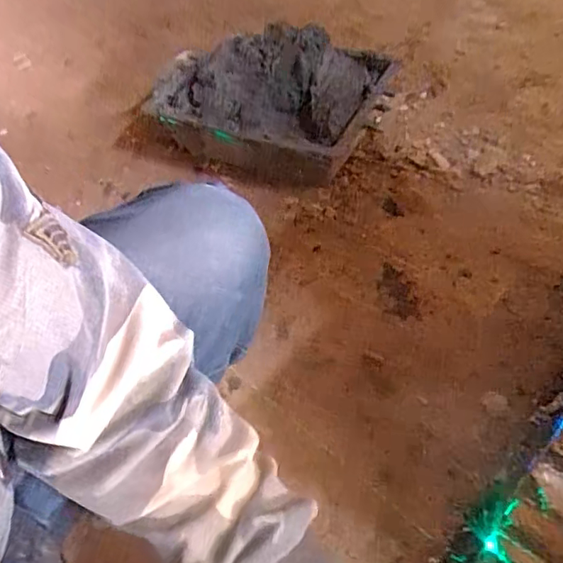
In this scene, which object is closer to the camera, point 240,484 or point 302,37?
point 240,484

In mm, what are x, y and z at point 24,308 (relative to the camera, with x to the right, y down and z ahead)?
(-130, 13, 268)

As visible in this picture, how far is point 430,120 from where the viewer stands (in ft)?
3.506

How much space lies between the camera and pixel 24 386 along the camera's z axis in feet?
0.919

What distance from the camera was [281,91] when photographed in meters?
0.976

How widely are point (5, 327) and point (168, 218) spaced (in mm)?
175

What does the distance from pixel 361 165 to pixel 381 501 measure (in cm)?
59.6

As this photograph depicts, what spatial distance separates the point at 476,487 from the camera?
0.611 metres

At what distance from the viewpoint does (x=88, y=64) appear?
1.373 metres

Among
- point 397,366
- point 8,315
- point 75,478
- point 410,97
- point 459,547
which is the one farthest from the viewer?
point 410,97

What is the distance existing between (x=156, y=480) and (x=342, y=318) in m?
0.488

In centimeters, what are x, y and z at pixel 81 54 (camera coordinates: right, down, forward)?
(-52.7, -59.8, 139.8)

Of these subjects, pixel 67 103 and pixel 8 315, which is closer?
pixel 8 315

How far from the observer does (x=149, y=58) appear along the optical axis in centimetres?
123.9

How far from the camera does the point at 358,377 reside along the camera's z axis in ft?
2.392

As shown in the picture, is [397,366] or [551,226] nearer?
[397,366]

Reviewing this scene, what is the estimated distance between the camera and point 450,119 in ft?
3.437

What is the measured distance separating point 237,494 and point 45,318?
0.586ft

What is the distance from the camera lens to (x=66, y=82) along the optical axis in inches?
53.95

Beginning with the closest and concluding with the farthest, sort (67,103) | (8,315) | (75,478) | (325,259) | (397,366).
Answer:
1. (8,315)
2. (75,478)
3. (397,366)
4. (325,259)
5. (67,103)

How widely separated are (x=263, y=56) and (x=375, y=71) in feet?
0.712

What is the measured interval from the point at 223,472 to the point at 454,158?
2.617 ft

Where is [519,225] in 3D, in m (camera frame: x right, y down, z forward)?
(0.397, -0.093, 0.884)
